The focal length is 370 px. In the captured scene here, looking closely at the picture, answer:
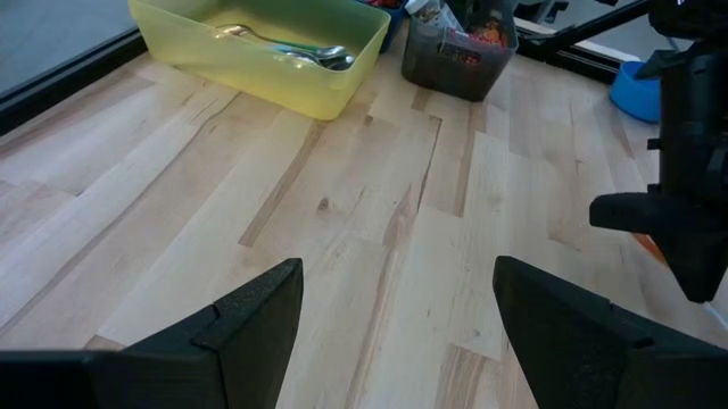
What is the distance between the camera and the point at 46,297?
0.777 ft

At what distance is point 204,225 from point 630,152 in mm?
540

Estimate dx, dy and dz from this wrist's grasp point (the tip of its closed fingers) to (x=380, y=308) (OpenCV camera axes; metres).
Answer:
(0.000, 0.057, 0.169)

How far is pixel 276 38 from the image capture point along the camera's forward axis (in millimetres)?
517

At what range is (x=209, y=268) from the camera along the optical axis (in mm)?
272

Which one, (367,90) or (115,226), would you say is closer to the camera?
(115,226)

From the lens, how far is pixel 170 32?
0.386m

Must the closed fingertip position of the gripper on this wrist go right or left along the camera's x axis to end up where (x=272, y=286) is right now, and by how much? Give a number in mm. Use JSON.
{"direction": "left", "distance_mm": 32}

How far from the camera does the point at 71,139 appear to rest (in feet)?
1.065

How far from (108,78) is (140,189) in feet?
0.553

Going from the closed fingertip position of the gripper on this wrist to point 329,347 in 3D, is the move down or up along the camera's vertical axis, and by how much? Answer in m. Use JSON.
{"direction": "down", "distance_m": 0.076}

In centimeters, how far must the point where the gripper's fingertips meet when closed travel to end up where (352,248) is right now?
20.1

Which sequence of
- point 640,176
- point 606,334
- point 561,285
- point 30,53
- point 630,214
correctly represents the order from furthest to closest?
point 30,53, point 640,176, point 630,214, point 561,285, point 606,334

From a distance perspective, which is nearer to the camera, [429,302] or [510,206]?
[429,302]

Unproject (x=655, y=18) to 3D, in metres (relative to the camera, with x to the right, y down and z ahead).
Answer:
(0.247, -0.162, 0.312)

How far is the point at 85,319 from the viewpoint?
233 mm

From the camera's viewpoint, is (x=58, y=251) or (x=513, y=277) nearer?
(x=513, y=277)

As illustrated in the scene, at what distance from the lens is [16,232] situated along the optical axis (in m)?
0.261

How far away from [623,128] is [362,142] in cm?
41.2

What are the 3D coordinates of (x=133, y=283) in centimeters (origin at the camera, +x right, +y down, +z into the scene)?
(-16.2, 5.3, 25.4)

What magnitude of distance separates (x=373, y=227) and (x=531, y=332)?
0.243m

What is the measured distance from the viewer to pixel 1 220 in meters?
0.265

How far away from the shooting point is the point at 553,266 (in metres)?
0.339

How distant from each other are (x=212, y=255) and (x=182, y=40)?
0.252m

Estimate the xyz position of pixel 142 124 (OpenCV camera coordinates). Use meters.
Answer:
(-0.217, -0.081, 0.353)

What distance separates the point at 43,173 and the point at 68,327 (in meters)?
0.146

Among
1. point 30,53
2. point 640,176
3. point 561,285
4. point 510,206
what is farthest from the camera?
point 30,53
